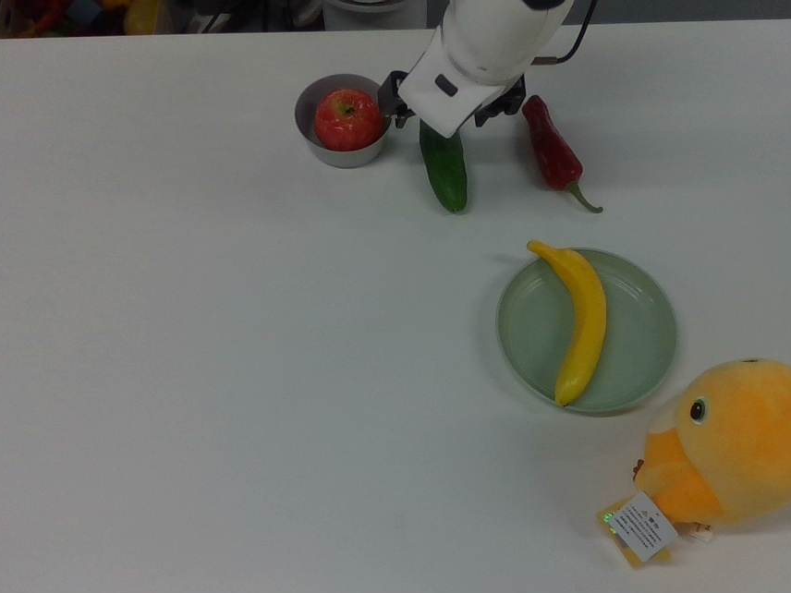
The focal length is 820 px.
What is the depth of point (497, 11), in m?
0.623
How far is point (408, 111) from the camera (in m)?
0.873
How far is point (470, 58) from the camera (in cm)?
70.4
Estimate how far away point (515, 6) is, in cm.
61.3
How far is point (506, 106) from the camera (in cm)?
89.1
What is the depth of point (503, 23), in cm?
63.1
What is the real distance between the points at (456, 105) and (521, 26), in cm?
11.8
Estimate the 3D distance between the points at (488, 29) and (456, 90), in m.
0.091
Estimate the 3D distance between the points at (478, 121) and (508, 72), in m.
0.228
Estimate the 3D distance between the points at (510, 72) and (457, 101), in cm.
5.2
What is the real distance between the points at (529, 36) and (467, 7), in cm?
5.5
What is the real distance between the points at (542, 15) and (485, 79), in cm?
11.0
